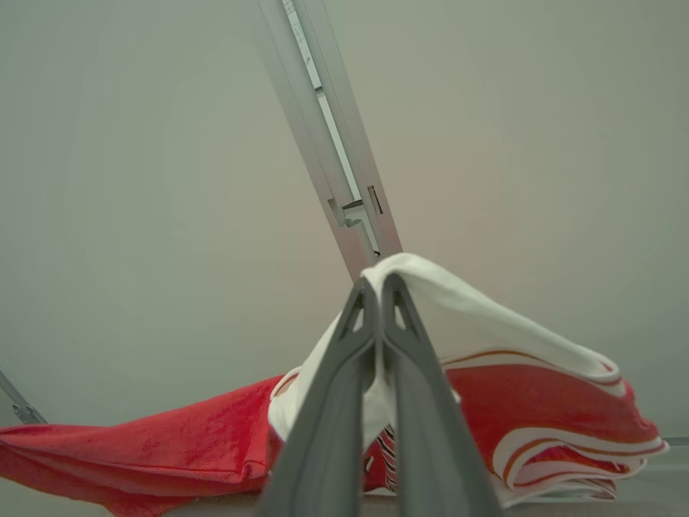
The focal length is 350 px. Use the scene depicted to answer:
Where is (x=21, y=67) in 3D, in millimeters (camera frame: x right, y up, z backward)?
(-432, 255, -472)

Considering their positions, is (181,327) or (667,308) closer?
(667,308)

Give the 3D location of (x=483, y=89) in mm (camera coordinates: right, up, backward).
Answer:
(132, 160, -325)

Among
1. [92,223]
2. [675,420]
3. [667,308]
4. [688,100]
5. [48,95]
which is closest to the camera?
[688,100]

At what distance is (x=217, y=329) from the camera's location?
1.792 feet

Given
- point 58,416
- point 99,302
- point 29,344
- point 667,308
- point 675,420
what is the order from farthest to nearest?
point 58,416, point 29,344, point 99,302, point 675,420, point 667,308

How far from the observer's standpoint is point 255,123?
0.40 meters

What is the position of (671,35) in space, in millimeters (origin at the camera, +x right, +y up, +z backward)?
(269, 185, -261)

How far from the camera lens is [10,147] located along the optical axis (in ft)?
1.73

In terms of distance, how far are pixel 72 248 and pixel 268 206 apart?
0.36 metres

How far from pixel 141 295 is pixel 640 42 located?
0.68 meters

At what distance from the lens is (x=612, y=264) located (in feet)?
1.13

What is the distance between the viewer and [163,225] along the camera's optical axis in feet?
1.64

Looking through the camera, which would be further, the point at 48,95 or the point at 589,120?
the point at 48,95

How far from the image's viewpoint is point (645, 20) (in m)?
0.26

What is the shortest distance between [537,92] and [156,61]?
1.344ft

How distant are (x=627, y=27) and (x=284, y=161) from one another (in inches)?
13.61

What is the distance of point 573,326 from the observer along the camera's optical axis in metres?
0.39

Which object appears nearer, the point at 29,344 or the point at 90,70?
the point at 90,70

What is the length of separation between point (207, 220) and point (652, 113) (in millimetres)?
493

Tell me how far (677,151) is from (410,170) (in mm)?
245

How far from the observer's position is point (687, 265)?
1.055 feet

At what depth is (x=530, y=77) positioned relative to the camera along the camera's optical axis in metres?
0.31
